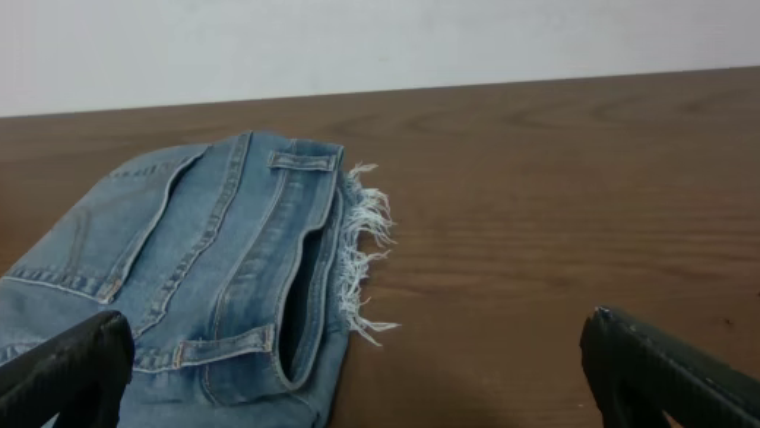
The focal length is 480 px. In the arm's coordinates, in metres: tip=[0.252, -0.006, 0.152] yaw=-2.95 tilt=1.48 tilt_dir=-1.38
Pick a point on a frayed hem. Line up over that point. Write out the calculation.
Frayed hem: at (370, 214)
Spot straight below the gripper: below the image
Offset right in the image ≈ 0.004 m
Offset up in the image ≈ 0.213 m
Image right, in the arm's axes = (cos(yaw), sin(yaw)) = (cos(-2.95), sin(-2.95)) = (-0.982, -0.190)
Image up, in the arm's axes = (-sin(yaw), cos(yaw)) = (0.190, -0.982)
Move = offset right · image right + offset up · image up = 0.004 · (-0.982, -0.190) + 0.213 · (0.190, -0.982) = (0.037, -0.210) m
Goal = tip + move = (0.252, -0.006) + (0.037, -0.210) = (0.289, -0.216) m
Distance to move = √(0.037² + (-0.210)²) = 0.213 m
Lined up before moving (within 0.02 m)? 0.213 ≥ 0.02, so no
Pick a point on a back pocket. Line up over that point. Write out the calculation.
Back pocket: at (81, 259)
Spot straight below the gripper: below the image
Offset right in the image ≈ -0.177 m
Offset up in the image ≈ 0.155 m
Image right, in the arm's axes = (cos(yaw), sin(yaw)) = (cos(-2.95), sin(-2.95)) = (-0.982, -0.190)
Image up, in the arm's axes = (-sin(yaw), cos(yaw)) = (0.190, -0.982)
Move = offset right · image right + offset up · image up = -0.177 · (-0.982, -0.190) + 0.155 · (0.190, -0.982) = (0.203, -0.119) m
Goal = tip + move = (0.252, -0.006) + (0.203, -0.119) = (0.455, -0.125) m
Distance to move = √(0.203² + (-0.119)²) = 0.235 m
Lined up before moving (within 0.02 m)? 0.235 ≥ 0.02, so no
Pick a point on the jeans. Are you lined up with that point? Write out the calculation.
Jeans: at (203, 244)
Spot straight below the gripper: below the image
Offset right in the image ≈ -0.099 m
Offset up in the image ≈ 0.161 m
Image right, in the arm's axes = (cos(yaw), sin(yaw)) = (cos(-2.95), sin(-2.95)) = (-0.982, -0.190)
Image up, in the arm's axes = (-sin(yaw), cos(yaw)) = (0.190, -0.982)
Move = offset right · image right + offset up · image up = -0.099 · (-0.982, -0.190) + 0.161 · (0.190, -0.982) = (0.128, -0.139) m
Goal = tip + move = (0.252, -0.006) + (0.128, -0.139) = (0.380, -0.145) m
Distance to move = √(0.128² + (-0.139)²) = 0.189 m
Lined up (within 0.02 m)? 0.189 ≥ 0.02, so no
